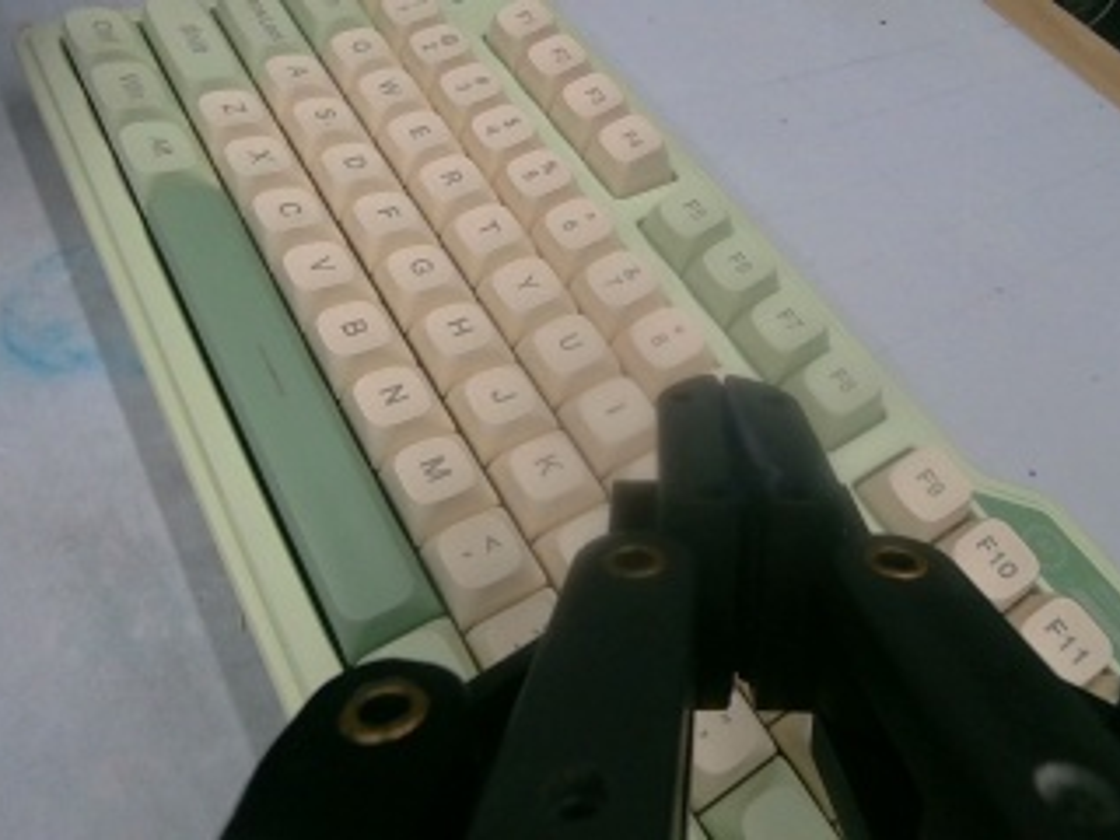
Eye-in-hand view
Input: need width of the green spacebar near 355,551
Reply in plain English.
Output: Around 1.7 centimetres, I'd say.
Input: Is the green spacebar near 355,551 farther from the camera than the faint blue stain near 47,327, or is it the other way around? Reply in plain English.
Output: Probably the faint blue stain.
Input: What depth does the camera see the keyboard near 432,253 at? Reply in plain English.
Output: The camera is 17.2 centimetres from the keyboard near 432,253.
